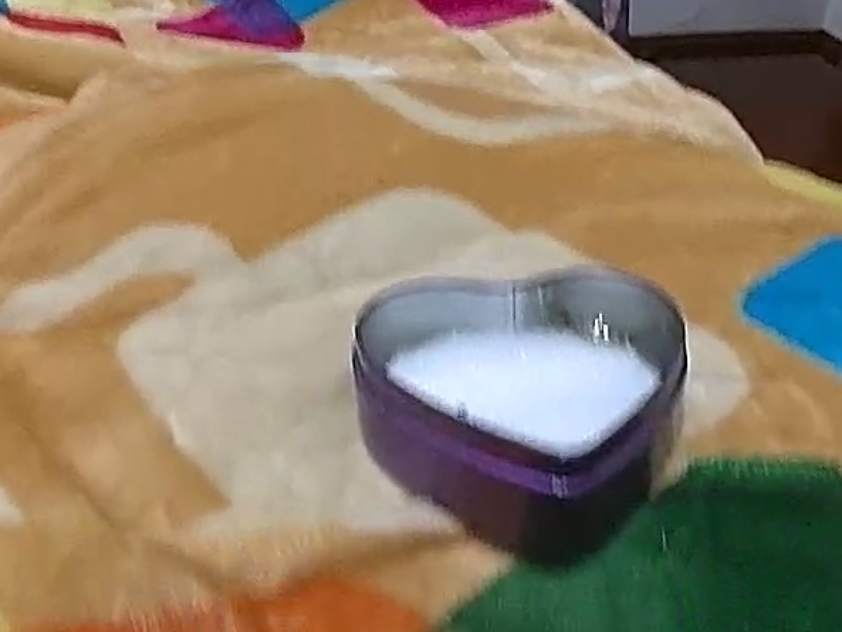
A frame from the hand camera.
In this image, is the heart-shaped purple tin near (524, 405) narrower than 6 centimeters?
(a) No (b) Yes
Answer: a
